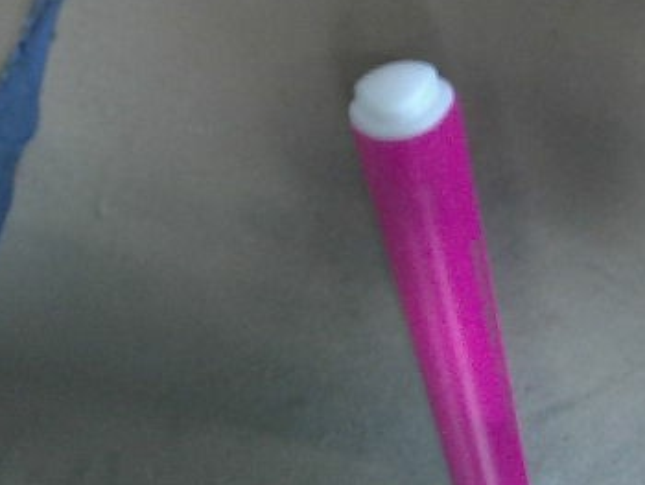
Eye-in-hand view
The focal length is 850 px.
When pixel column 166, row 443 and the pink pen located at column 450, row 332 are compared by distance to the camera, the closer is the pink pen located at column 450, row 332.
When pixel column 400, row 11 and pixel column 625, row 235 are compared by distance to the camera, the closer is pixel column 400, row 11.
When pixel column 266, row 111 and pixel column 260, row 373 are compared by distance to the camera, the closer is pixel column 266, row 111.
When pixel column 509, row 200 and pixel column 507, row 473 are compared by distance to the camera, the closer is pixel column 509, row 200.
